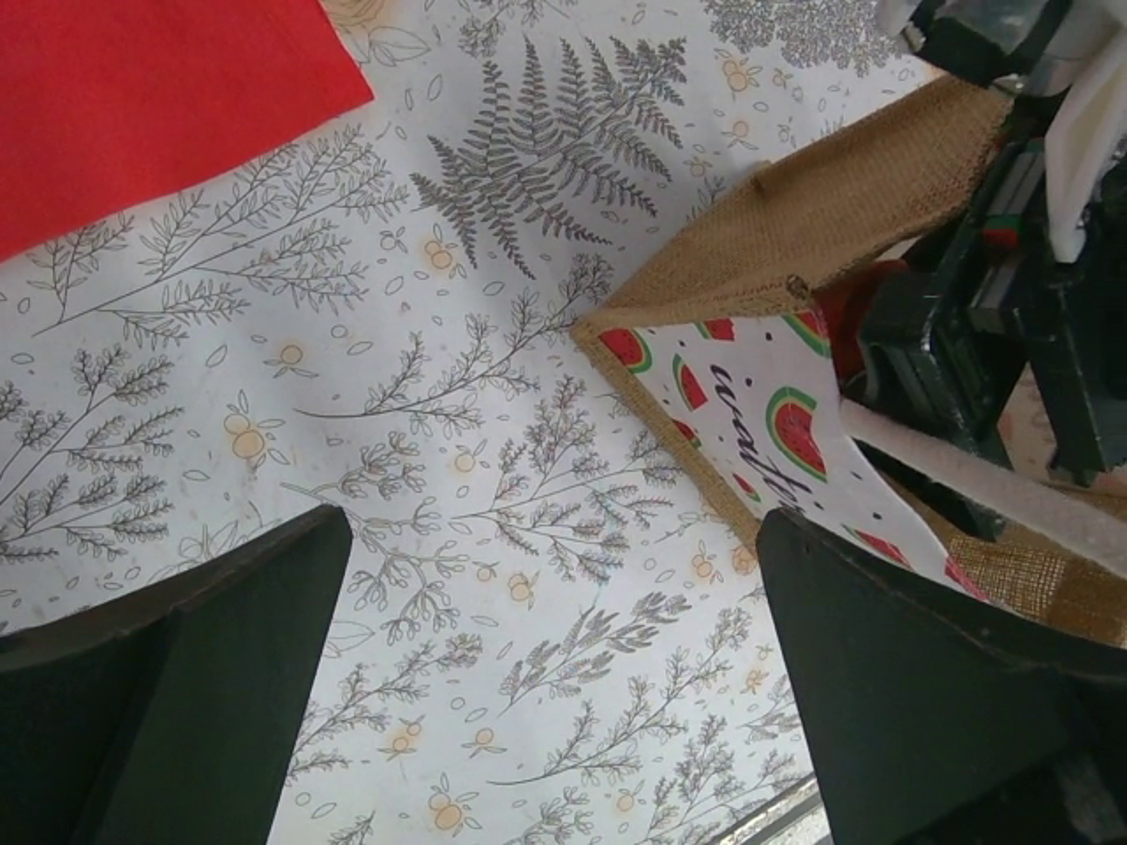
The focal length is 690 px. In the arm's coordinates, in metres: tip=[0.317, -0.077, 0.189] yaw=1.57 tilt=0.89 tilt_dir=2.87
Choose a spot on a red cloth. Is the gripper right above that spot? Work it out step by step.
Red cloth: at (131, 97)
Spot straight below the gripper: (435, 462)
Offset right in the picture ≈ -0.119 m
Offset up in the picture ≈ 0.143 m
Picture right, in the arm's axes = (cos(yaw), sin(yaw)) = (cos(1.57), sin(1.57)) = (0.001, 1.000)
Picture up, in the arm's axes = (-sin(yaw), cos(yaw)) = (-1.000, 0.001)
Move = offset right × picture right + offset up × picture up = -0.119 × (0.001, 1.000) + 0.143 × (-1.000, 0.001) = (-0.143, -0.119) m
Target = tip + move = (0.317, -0.077) + (-0.143, -0.119) = (0.174, -0.196) m
Length of the move = √((-0.143)² + (-0.119)²) = 0.186 m
Lined up (within 0.02 m)? 0.186 ≥ 0.02, so no
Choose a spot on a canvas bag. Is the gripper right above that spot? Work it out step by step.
Canvas bag: at (707, 342)
Spot straight below the gripper: (435, 462)
Offset right in the picture ≈ 0.080 m
Offset up in the picture ≈ 0.048 m
Picture right, in the arm's axes = (cos(yaw), sin(yaw)) = (cos(1.57), sin(1.57)) = (0.001, 1.000)
Picture up, in the arm's axes = (-sin(yaw), cos(yaw)) = (-1.000, 0.001)
Move = offset right × picture right + offset up × picture up = 0.080 × (0.001, 1.000) + 0.048 × (-1.000, 0.001) = (-0.048, 0.080) m
Target = tip + move = (0.317, -0.077) + (-0.048, 0.080) = (0.269, 0.003) m
Length of the move = √((-0.048)² + 0.080²) = 0.093 m
Lined up (within 0.02 m)? 0.093 ≥ 0.02, so no
